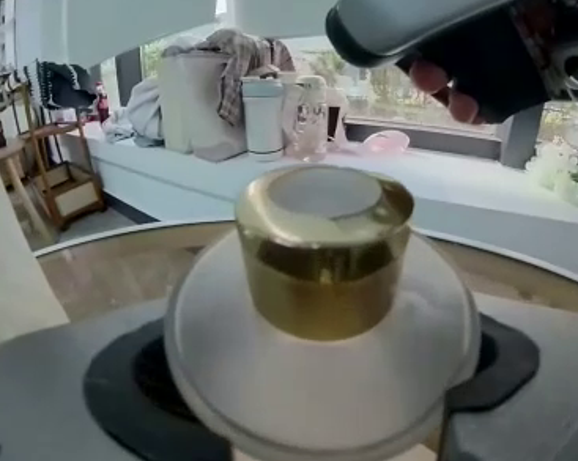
### Distance between the spot at <424, 11> and the white counter at <523, 219> please
I'd say 447 mm.

### Figure out whether the white counter at <523, 219> or the spot at <381, 90> is nearer the camera.
I'd say the white counter at <523, 219>.

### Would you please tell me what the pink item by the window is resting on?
The pink item is resting on the white ledge by the window.

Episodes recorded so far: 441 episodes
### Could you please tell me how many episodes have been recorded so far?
So far, 441 episodes have been recorded.

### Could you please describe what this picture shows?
A pale, rounded object topped with a shiny gold ring-shaped piece is in the foreground, with a hand holding a grey and black device at the upper right and a white windowsill with containers and cloth behind.

### Estimate depth: the spot at <424, 11>.
Depth: 43 mm.

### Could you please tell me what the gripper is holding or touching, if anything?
I can't clearly see the gripper's jaws here, so I can't say whether it is holding or touching anything.

